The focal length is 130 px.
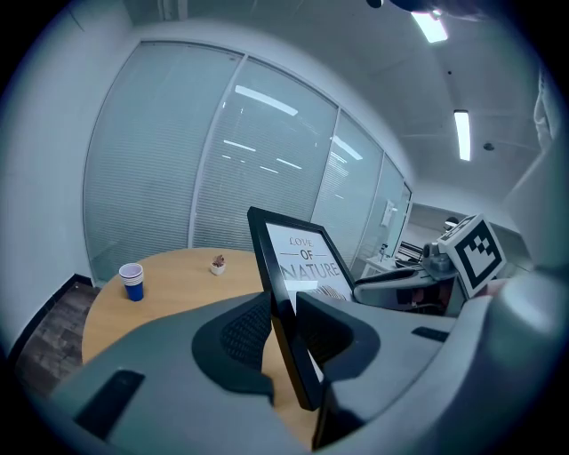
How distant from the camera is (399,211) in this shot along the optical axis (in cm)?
246.8

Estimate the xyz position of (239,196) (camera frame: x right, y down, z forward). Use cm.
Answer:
(-37.6, -25.9, 106.5)

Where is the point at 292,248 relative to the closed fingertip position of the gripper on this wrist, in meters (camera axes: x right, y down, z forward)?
(0.000, -0.032, 0.031)

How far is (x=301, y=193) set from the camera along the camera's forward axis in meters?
1.30

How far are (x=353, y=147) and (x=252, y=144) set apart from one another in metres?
1.26

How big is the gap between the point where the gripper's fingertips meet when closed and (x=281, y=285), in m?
0.01

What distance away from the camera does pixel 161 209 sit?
800 millimetres

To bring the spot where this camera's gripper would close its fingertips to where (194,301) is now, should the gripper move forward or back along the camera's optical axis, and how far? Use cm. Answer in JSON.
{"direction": "forward", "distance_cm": 26.7}

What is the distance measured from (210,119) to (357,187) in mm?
1792

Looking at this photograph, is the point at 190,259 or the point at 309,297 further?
the point at 190,259

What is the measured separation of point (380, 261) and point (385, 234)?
1272 millimetres

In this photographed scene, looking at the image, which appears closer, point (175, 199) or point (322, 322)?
point (322, 322)

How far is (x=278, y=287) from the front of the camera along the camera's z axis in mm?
111

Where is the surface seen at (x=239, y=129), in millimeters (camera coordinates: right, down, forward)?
(-360, -787, 894)

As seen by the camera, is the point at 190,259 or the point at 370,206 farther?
the point at 370,206

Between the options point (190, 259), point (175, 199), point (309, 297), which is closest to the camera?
point (309, 297)

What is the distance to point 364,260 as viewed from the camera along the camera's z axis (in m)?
2.19

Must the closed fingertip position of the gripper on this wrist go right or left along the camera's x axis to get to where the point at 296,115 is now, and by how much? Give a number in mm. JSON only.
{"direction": "right", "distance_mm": 101}

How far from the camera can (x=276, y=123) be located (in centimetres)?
99.5

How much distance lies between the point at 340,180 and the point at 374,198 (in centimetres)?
87.7

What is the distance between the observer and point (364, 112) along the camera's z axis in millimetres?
1353

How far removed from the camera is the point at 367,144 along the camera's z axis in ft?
4.99

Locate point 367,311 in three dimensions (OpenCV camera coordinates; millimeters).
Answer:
(46, 47, 61)

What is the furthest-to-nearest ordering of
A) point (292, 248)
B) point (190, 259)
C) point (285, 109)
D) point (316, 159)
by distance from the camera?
point (316, 159) > point (285, 109) > point (190, 259) > point (292, 248)

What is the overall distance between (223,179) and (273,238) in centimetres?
103.3

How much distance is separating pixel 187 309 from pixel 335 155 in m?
1.72

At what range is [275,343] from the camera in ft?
1.05
